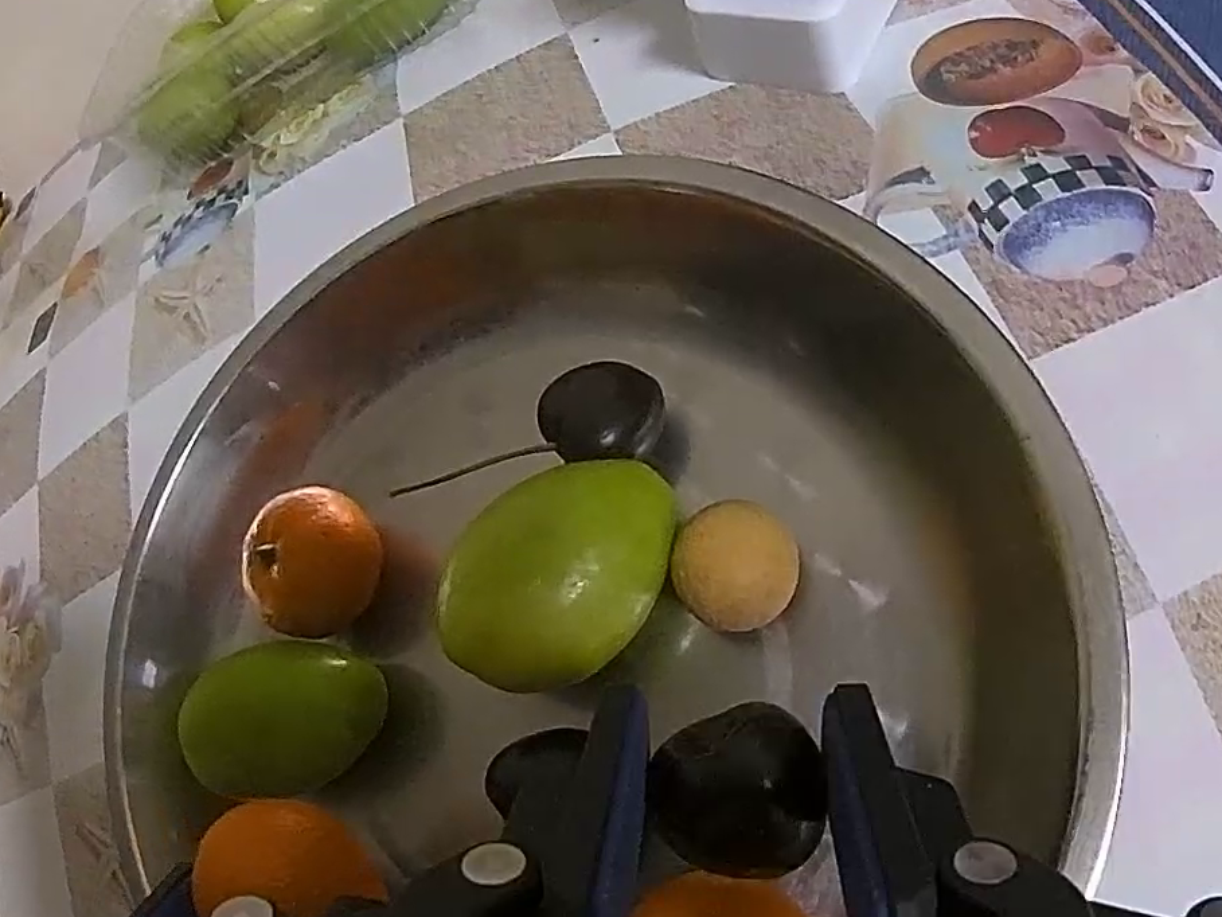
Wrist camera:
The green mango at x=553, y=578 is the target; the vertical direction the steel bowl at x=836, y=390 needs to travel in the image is down.
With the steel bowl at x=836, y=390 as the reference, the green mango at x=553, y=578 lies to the left in the picture.
